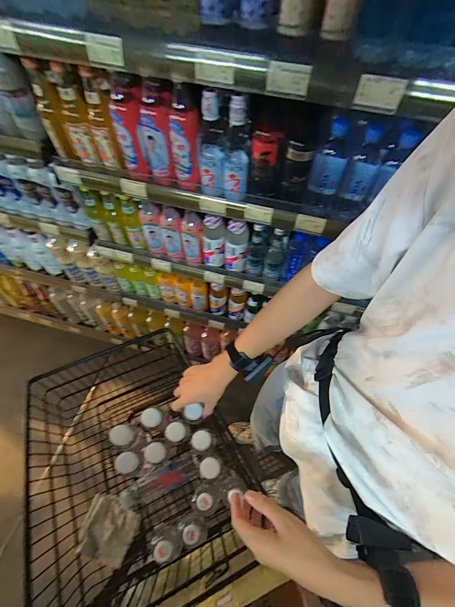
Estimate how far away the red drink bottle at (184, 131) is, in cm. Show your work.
Edge pixels: (182, 83), (184, 189)
Actual size ≈ 23.1 cm
Size in pixels = √((184 - 182)² + (189 - 83)²) = 106 px
Focal length ≈ 280 px
Depth = focal length · actual size / size in pixels = 280 · 23.1 / 106 = 61.0 cm
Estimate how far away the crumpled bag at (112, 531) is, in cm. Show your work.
Edge pixels: (119, 497), (88, 559)
Actual size ≈ 16.4 cm
Size in pixels = √((119 - 88)² + (559 - 497)²) = 69 px
Depth = focal length · actual size / size in pixels = 280 · 16.4 / 69 = 66.6 cm
